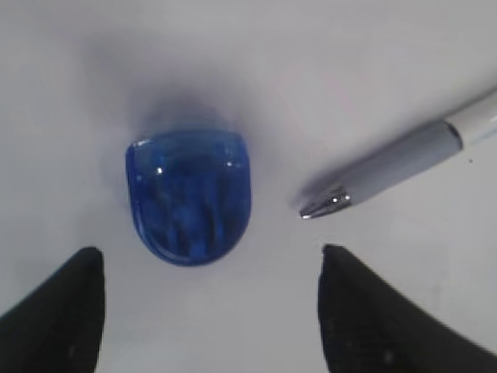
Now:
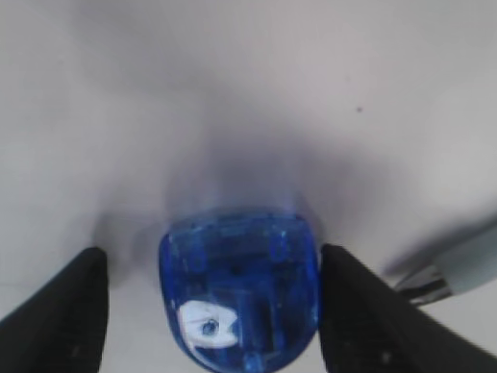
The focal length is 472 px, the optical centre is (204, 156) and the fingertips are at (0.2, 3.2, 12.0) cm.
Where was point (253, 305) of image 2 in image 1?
[199, 200]
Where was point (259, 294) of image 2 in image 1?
[204, 191]
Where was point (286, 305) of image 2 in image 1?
[226, 201]
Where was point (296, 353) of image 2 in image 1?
[232, 242]
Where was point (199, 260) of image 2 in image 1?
[158, 161]
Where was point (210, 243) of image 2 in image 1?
[166, 149]
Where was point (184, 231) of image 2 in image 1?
[145, 142]
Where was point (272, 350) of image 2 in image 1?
[213, 239]
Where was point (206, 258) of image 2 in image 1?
[163, 159]
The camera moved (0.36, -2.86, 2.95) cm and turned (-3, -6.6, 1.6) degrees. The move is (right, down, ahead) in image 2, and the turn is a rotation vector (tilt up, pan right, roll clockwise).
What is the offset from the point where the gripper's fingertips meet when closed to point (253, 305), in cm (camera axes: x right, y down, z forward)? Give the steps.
Same point in image 1: (199, 200)
Lens distortion: small
With the camera's turn undone = (199, 200) rotated by (3, 6.6, -1.6) degrees = (254, 175)
Shift in y = 175 - 305 = -130 px
Pixels from centre = 175 - 156 = 19 px
Depth = (focal length * move down - pixels from centre * move ahead) / shift = (472 * (-2.86) - 19 * 2.95) / (-130) = (-1349.92 - 56.05) / (-130) = -1405.97 / (-130) = 10.8 cm
Right of the camera = (x - centre x) * depth / focal length = (253 - 204) * 10.8 / 472 = 1.1 cm
Down from the camera = (y - centre y) * depth / focal length = (305 - 156) * 10.8 / 472 = 3.4 cm
Offset = (right, down, depth) - fingertips = (1.1, 3.4, 10.8) - (0.2, 3.2, 12.0) = (0.9, 0.2, -1.2) cm
Is that point where the fingertips would close? yes
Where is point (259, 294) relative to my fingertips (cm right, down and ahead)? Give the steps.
Same point in image 1: (204, 191)
Lens distortion: small
With the camera's turn undone = (204, 191) rotated by (3, 6.6, -1.6) degrees = (259, 166)
Shift in y = 166 - 294 = -128 px
Pixels from centre = 166 - 156 = 10 px
Depth = (focal length * move down - pixels from centre * move ahead) / shift = (472 * (-2.86) - 10 * 2.95) / (-128) = (-1349.92 - 29.5) / (-128) = -1379.42 / (-128) = 10.8 cm
Right of the camera = (x - centre x) * depth / focal length = (259 - 204) * 10.8 / 472 = 1.3 cm
Down from the camera = (y - centre y) * depth / focal length = (294 - 156) * 10.8 / 472 = 3.2 cm
Offset = (right, down, depth) - fingertips = (1.3, 3.2, 10.8) - (0.2, 3.2, 12.0) = (1.1, 0.0, -1.2) cm
Is that point where the fingertips would close? yes
